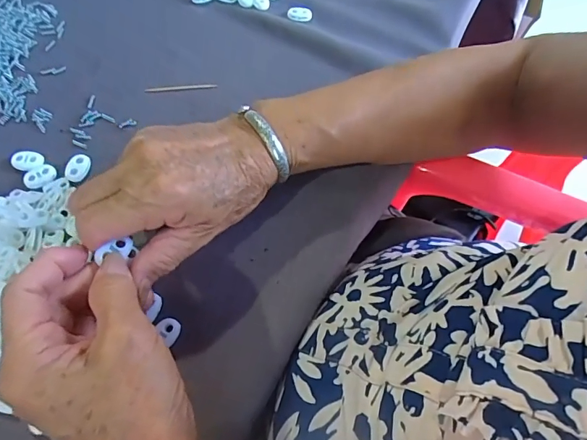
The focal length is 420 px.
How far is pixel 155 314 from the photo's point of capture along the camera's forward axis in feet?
0.897

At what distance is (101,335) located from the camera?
190 millimetres

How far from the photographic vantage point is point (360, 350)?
24.2 centimetres

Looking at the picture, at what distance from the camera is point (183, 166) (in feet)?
0.755

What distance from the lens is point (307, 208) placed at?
30.0 cm

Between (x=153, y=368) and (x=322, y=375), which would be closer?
(x=153, y=368)

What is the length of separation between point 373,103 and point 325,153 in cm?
4.9

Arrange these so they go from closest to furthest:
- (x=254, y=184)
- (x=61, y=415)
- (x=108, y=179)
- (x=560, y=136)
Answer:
(x=61, y=415)
(x=108, y=179)
(x=254, y=184)
(x=560, y=136)

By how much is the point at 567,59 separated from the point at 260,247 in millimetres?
244

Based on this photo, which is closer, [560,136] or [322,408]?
[322,408]

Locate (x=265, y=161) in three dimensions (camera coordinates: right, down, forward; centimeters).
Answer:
(-1.7, -3.6, 26.0)

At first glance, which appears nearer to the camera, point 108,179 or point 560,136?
point 108,179

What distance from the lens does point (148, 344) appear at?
0.193 metres

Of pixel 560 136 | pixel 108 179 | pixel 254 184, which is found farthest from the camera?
pixel 560 136

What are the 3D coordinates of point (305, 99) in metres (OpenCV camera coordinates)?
(0.008, -0.081, 0.283)

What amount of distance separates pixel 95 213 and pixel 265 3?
11.10 inches

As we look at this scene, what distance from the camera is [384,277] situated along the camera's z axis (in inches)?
11.45

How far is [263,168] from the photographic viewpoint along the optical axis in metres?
0.259

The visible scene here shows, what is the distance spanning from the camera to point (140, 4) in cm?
40.5

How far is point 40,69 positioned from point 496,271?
390mm

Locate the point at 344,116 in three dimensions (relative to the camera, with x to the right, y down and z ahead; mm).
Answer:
(34, -69, 282)

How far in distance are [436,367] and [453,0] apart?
0.376m

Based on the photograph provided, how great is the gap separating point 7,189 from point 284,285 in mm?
213
